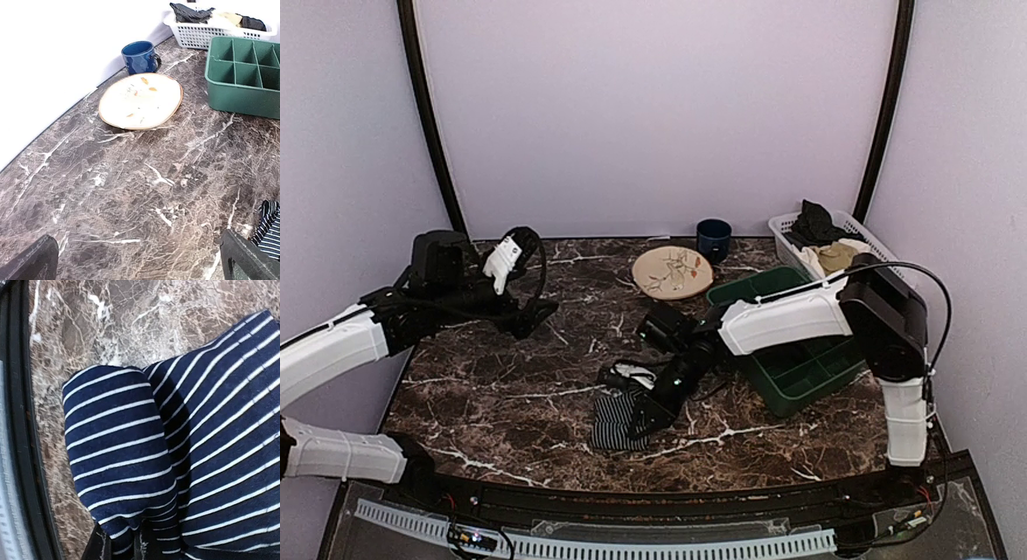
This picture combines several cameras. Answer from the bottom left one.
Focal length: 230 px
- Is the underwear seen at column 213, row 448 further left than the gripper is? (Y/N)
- N.
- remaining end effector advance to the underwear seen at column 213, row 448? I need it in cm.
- Depth-wise, along the approach, the underwear seen at column 213, row 448 lies in front of the fingers by 0.7 cm.
